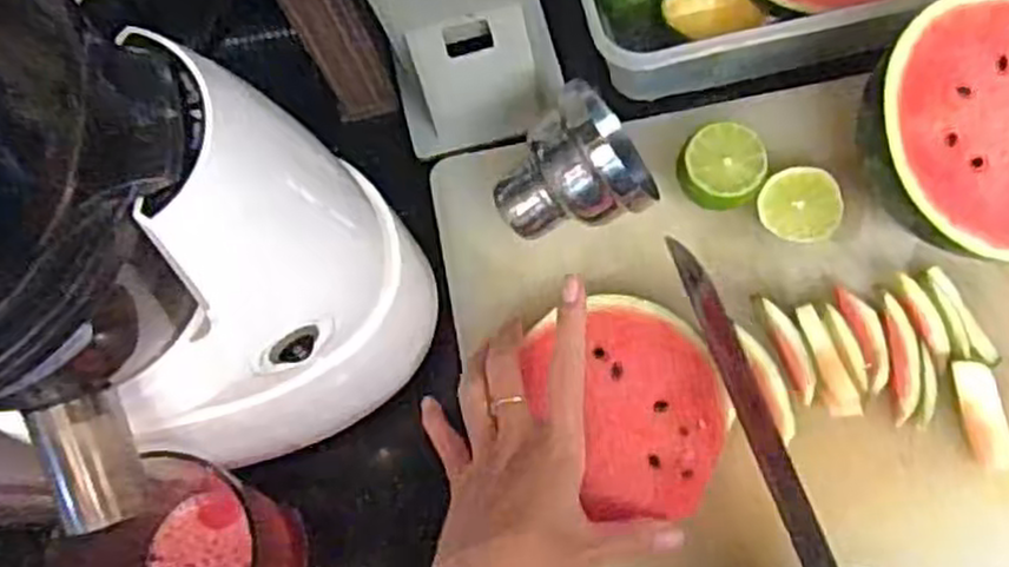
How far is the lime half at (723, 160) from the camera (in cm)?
50.0
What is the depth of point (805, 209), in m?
0.50
